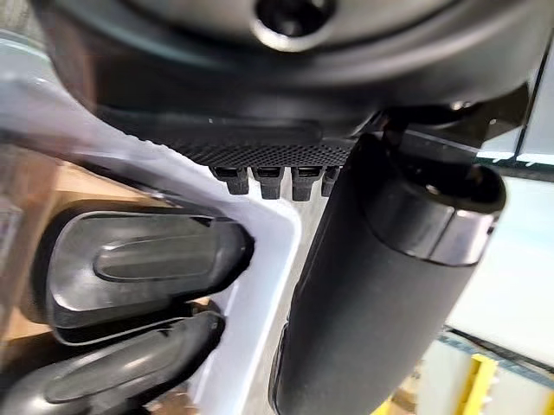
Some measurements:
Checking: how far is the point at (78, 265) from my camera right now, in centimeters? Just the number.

26.1

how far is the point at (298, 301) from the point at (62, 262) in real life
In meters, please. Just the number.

0.277

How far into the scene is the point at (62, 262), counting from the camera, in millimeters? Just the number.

249

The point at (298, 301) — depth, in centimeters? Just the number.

8.1

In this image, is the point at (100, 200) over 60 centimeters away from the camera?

No.

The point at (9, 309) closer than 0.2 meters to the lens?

No.

